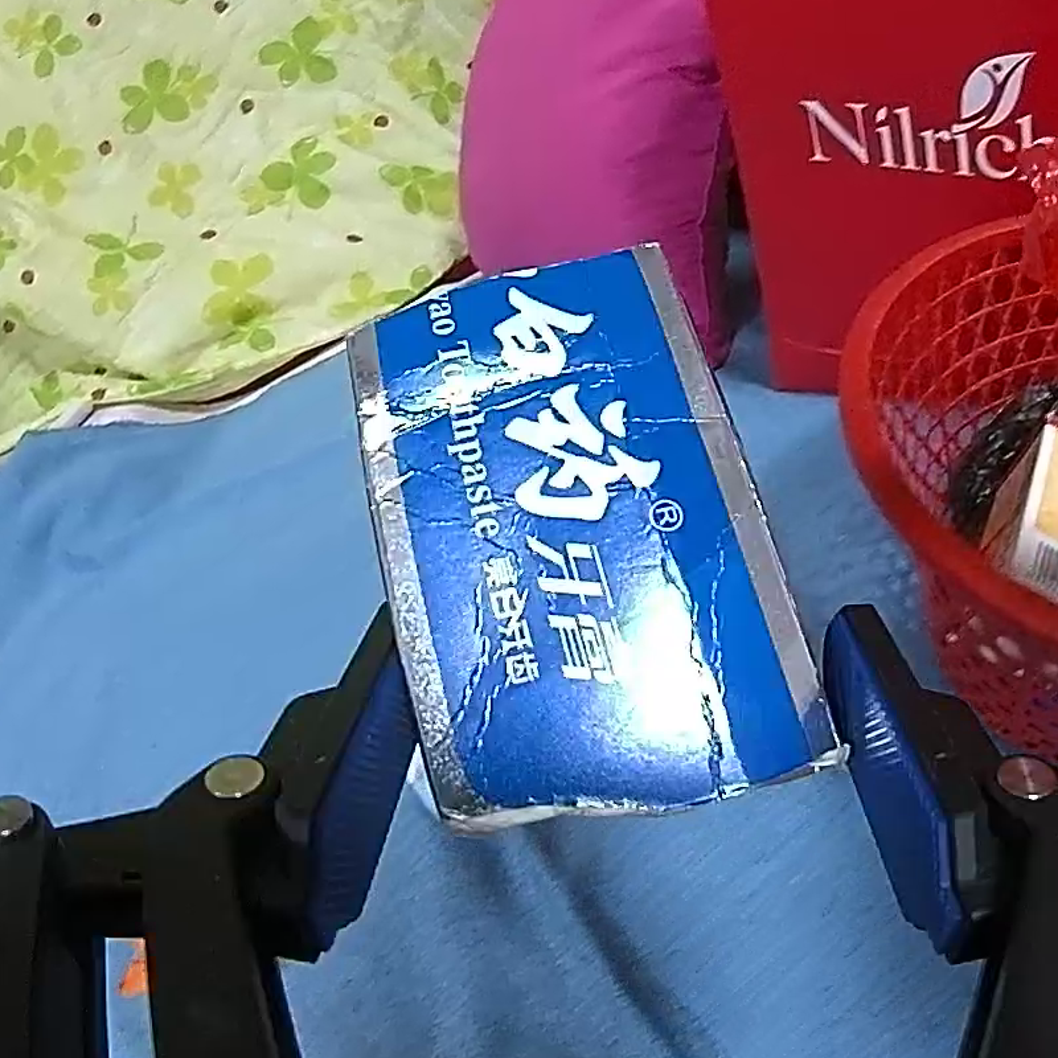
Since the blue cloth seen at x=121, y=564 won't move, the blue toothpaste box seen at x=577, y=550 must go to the left in the image to meet it.
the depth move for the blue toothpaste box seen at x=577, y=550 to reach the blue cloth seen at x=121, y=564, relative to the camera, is farther
